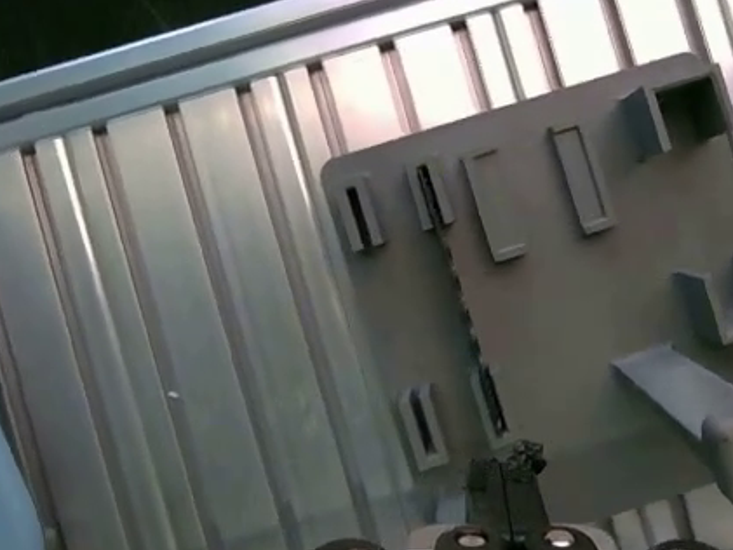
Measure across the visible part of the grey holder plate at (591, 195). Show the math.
Actual size ≈ 21.6 cm
Opposite edges: (513, 106), (635, 506)
Size in the image = √((635 − 513)² + (506 − 106)²) = 418 px
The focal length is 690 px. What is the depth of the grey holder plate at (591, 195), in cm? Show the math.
Depth = focal length × actual size / size in the image = 690 × 21.6 / 418 = 35.7 cm
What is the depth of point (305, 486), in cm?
35.6
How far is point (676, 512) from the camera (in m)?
0.36
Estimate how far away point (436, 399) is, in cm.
35.1
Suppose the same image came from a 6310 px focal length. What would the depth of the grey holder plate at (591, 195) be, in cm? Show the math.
Depth = focal length × actual size / size in the image = 6310 × 21.6 / 418 = 326.1 cm
